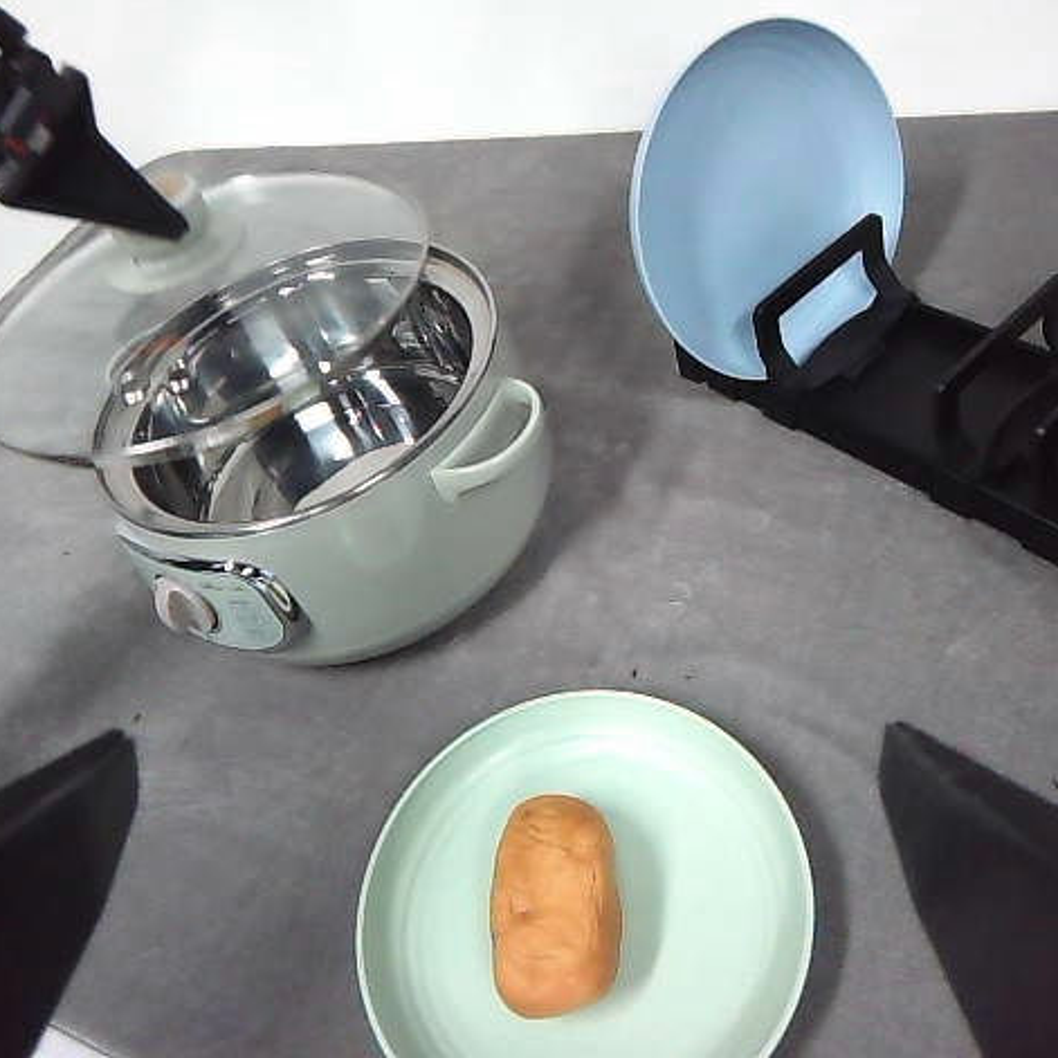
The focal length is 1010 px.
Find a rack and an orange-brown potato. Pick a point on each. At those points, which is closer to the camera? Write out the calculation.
Rack: pixel (971, 412), depth ≈ 57.0 cm
Orange-brown potato: pixel (551, 895), depth ≈ 41.4 cm
Depths: 41.4 < 57.0
Answer: orange-brown potato
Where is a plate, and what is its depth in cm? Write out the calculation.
Pixel: (710, 865)
Edges: (367, 874), (809, 874)
Apparent size = 809 − 367 = 442 px
Real size ≈ 19.7 cm
Distance from the camera = focal length × real size ÷ apparent size = 1010 × 19.7 ÷ 442 = 45.0 cm
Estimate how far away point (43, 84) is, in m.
0.443
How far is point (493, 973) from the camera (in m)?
0.448
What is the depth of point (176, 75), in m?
1.071
